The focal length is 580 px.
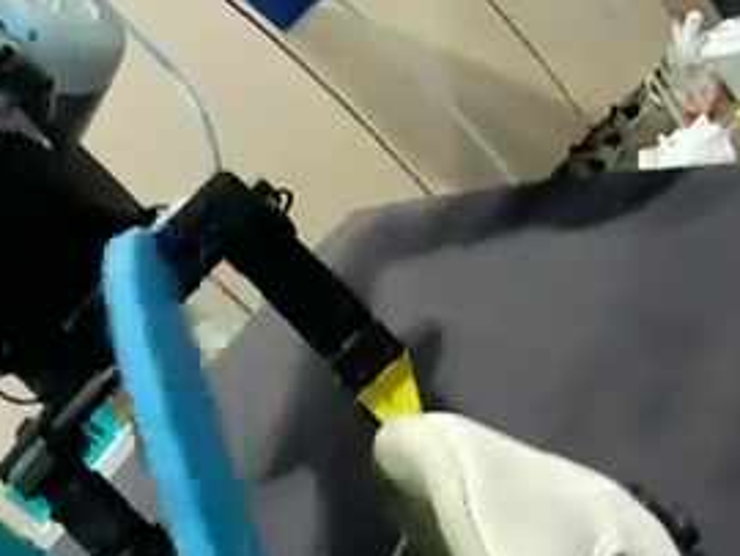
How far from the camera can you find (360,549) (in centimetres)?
27.8

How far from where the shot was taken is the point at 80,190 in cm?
13.7

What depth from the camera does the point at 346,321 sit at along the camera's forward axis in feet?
0.559

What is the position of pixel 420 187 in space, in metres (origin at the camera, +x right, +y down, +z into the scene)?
(0.199, -0.353, 2.225)

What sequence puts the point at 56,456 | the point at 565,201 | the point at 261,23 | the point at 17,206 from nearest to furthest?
1. the point at 17,206
2. the point at 56,456
3. the point at 565,201
4. the point at 261,23

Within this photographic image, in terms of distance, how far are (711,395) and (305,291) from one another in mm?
162

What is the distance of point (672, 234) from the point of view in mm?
296

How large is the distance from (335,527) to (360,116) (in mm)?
1955

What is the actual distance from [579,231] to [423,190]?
1.878 metres

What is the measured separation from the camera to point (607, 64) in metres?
2.400

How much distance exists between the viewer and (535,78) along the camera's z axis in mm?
2317

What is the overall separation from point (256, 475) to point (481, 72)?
83.99 inches

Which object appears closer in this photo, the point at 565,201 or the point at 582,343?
the point at 582,343

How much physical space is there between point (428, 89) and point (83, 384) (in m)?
2.164

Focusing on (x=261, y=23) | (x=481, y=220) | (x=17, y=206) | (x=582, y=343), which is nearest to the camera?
(x=17, y=206)

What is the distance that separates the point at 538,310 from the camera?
339mm

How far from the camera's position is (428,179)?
2.227 m

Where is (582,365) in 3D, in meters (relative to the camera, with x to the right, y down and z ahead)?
(0.106, 0.039, 0.272)

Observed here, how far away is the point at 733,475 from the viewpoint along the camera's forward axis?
0.164 metres

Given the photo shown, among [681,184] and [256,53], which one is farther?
[256,53]

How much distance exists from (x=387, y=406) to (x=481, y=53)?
7.628 ft

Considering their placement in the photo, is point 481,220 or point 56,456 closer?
point 56,456

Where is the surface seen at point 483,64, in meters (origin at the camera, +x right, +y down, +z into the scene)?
(0.478, -0.887, 2.241)
